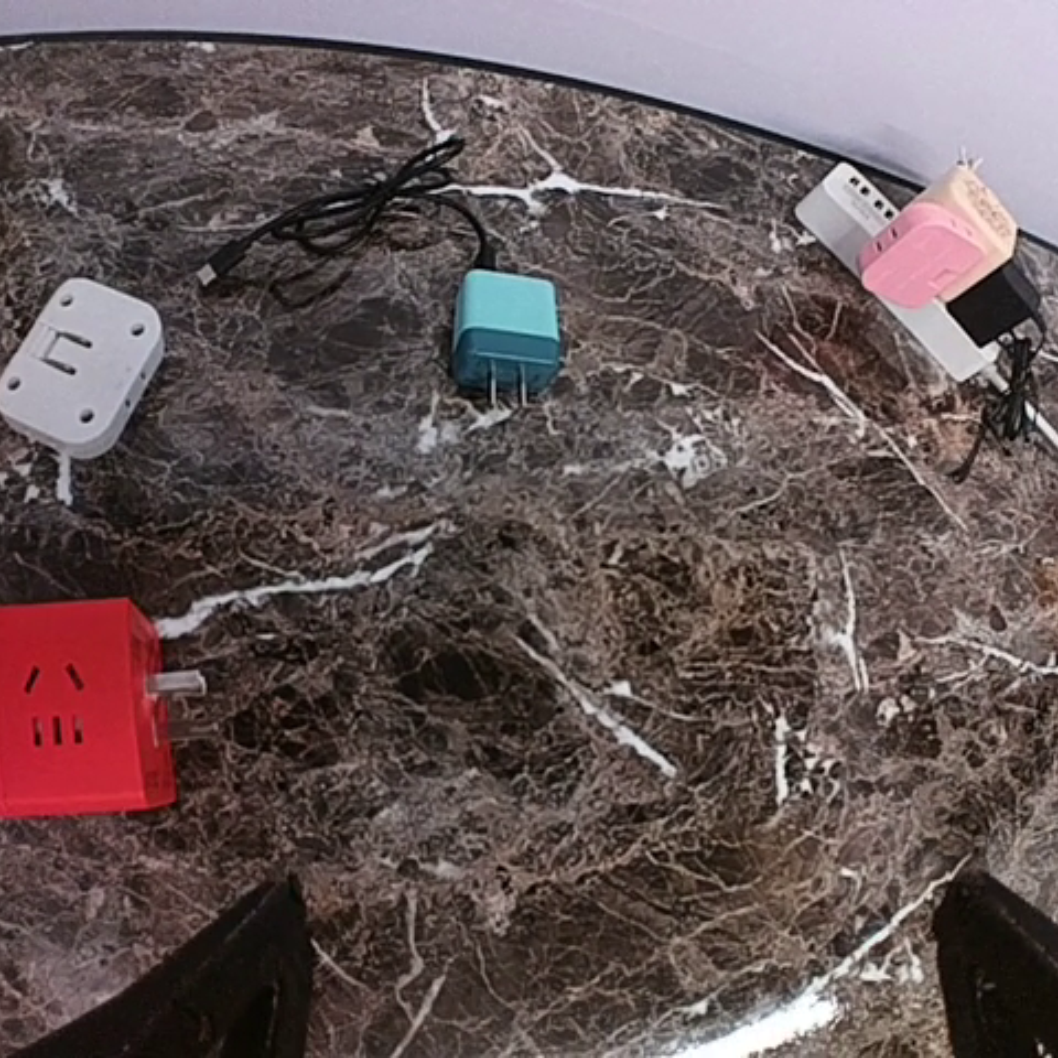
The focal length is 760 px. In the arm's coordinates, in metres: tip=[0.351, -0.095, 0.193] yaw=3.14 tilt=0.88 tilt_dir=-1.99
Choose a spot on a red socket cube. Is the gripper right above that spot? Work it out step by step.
Red socket cube: at (56, 708)
Going straight down, the gripper lands at: (412, 852)
Offset right in the image ≈ -0.114 m
Offset up in the image ≈ 0.033 m
Image right, in the arm's axes = (cos(yaw), sin(yaw)) = (cos(3.14), sin(3.14)) = (-1.000, 0.002)
Image up, in the arm's axes = (-sin(yaw), cos(yaw)) = (-0.002, -1.000)
Move = offset right * image right + offset up * image up = -0.114 * (-1.000, 0.002) + 0.033 * (-0.002, -1.000) = (0.114, -0.033) m
Goal = tip + move = (0.351, -0.095) + (0.114, -0.033) = (0.465, -0.128) m
Length of the move = sqrt(0.114^2 + (-0.033)^2) = 0.119 m
Lined up (within 0.02 m)? 0.119 >= 0.02, so no
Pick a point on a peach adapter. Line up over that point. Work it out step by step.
Peach adapter: at (966, 210)
Going straight down, the gripper lands at: (412, 852)
Offset right in the image ≈ 0.251 m
Offset up in the image ≈ 0.311 m
Image right, in the arm's axes = (cos(yaw), sin(yaw)) = (cos(3.14), sin(3.14)) = (-1.000, 0.002)
Image up, in the arm's axes = (-sin(yaw), cos(yaw)) = (-0.002, -1.000)
Move = offset right * image right + offset up * image up = 0.251 * (-1.000, 0.002) + 0.311 * (-0.002, -1.000) = (-0.252, -0.310) m
Goal = tip + move = (0.351, -0.095) + (-0.252, -0.310) = (0.099, -0.405) m
Length of the move = sqrt((-0.252)^2 + (-0.310)^2) = 0.400 m
Already lined up (within 0.02 m)? 0.400 >= 0.02, so no
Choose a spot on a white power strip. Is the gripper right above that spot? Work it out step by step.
White power strip: at (847, 210)
Going straight down, the gripper lands at: (412, 852)
Offset right in the image ≈ 0.221 m
Offset up in the image ≈ 0.348 m
Image right, in the arm's axes = (cos(yaw), sin(yaw)) = (cos(3.14), sin(3.14)) = (-1.000, 0.002)
Image up, in the arm's axes = (-sin(yaw), cos(yaw)) = (-0.002, -1.000)
Move = offset right * image right + offset up * image up = 0.221 * (-1.000, 0.002) + 0.348 * (-0.002, -1.000) = (-0.222, -0.348) m
Goal = tip + move = (0.351, -0.095) + (-0.222, -0.348) = (0.129, -0.443) m
Length of the move = sqrt((-0.222)^2 + (-0.348)^2) = 0.413 m
Lined up (within 0.02 m)? 0.413 >= 0.02, so no
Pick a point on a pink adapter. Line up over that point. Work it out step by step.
Pink adapter: at (915, 256)
Going straight down, the gripper lands at: (412, 852)
Offset right in the image ≈ 0.232 m
Offset up in the image ≈ 0.290 m
Image right, in the arm's axes = (cos(yaw), sin(yaw)) = (cos(3.14), sin(3.14)) = (-1.000, 0.002)
Image up, in the arm's axes = (-sin(yaw), cos(yaw)) = (-0.002, -1.000)
Move = offset right * image right + offset up * image up = 0.232 * (-1.000, 0.002) + 0.290 * (-0.002, -1.000) = (-0.233, -0.290) m
Goal = tip + move = (0.351, -0.095) + (-0.233, -0.290) = (0.118, -0.385) m
Length of the move = sqrt((-0.233)^2 + (-0.290)^2) = 0.372 m
Already lined up (within 0.02 m)? 0.372 >= 0.02, so no
